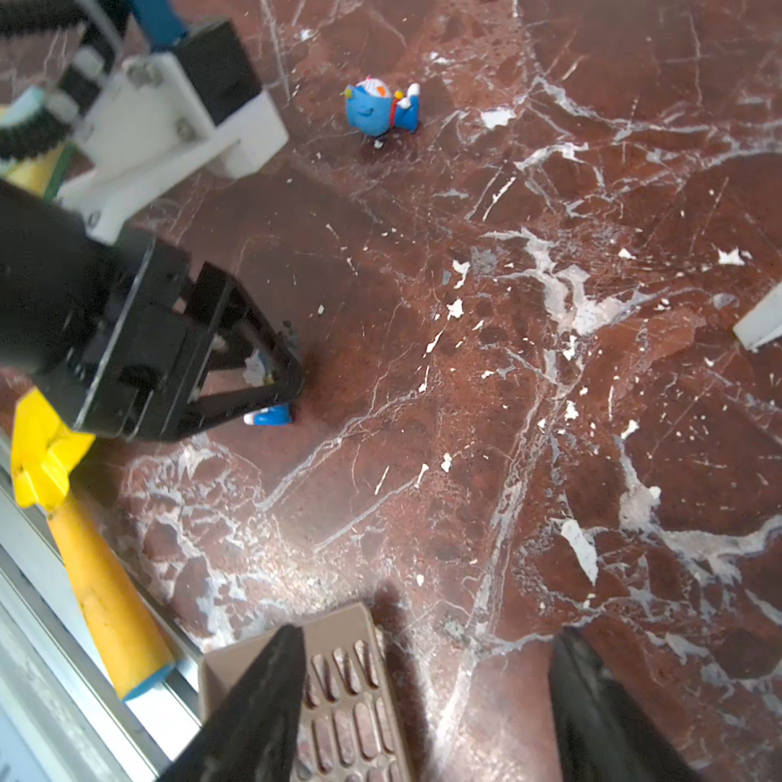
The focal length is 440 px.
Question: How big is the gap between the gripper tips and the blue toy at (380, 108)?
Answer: about 28.0 cm

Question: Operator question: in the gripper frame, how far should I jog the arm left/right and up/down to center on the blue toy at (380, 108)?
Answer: left by 2.1 cm, up by 11.2 cm

